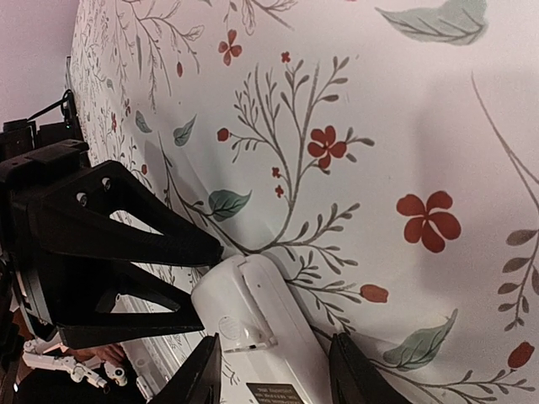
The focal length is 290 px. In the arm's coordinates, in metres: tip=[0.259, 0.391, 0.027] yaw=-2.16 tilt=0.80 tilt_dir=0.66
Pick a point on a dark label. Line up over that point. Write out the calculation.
Dark label: pixel (266, 393)
Spot straight below the gripper: (274, 348)
Error right in the picture ≈ -0.006 m
Error up in the picture ≈ -0.032 m
Picture right, in the arm's axes = (cos(yaw), sin(yaw)) = (cos(-2.16), sin(-2.16)) = (-0.556, -0.831)
Picture up, in the arm's axes = (-sin(yaw), cos(yaw)) = (0.831, -0.556)
Move = error right * picture right + error up * picture up = -0.006 * (-0.556, -0.831) + (-0.032) * (0.831, -0.556) = (-0.023, 0.023) m
New position = tip + move = (0.259, 0.391) + (-0.023, 0.023) = (0.236, 0.414) m
Distance to move = sqrt((-0.023)^2 + 0.023^2) = 0.033 m
Already lined up (within 0.02 m)? 0.033 >= 0.02, so no
